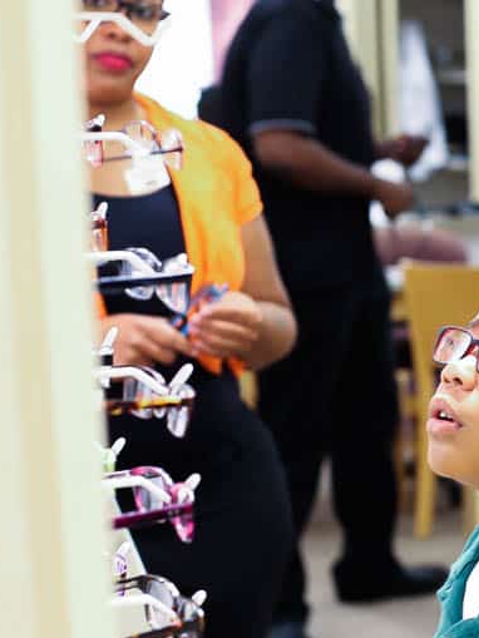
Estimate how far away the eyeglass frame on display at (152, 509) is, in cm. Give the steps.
Edge pixels: (104, 481), (200, 481)
Physical size ≈ 10.1 cm
Size in pixels = 200 - 104 = 96 px
Focal length ≈ 2620 px
Distance = focal length × physical size / size in pixels = 2620 × 10.1 / 96 = 275.6 cm
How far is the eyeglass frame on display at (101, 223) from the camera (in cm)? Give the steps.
Edge pixels: (100, 203), (101, 251)
Physical size ≈ 5.3 cm
Size in pixels = √((101 - 100)² + (251 - 203)²) = 48 px
Distance = focal length × physical size / size in pixels = 2620 × 5.3 / 48 = 289.3 cm
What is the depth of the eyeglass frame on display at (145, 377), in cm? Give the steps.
Edge pixels: (97, 377), (191, 375)
Physical size ≈ 10.4 cm
Size in pixels = √((191 - 97)² + (377 - 375)²) = 94 px
Distance = focal length × physical size / size in pixels = 2620 × 10.4 / 94 = 289.9 cm
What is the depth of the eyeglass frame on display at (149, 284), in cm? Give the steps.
Edge pixels: (92, 256), (194, 272)
Physical size ≈ 12.2 cm
Size in pixels = √((194 - 92)² + (272 - 256)²) = 103 px
Distance = focal length × physical size / size in pixels = 2620 × 12.2 / 103 = 310.3 cm
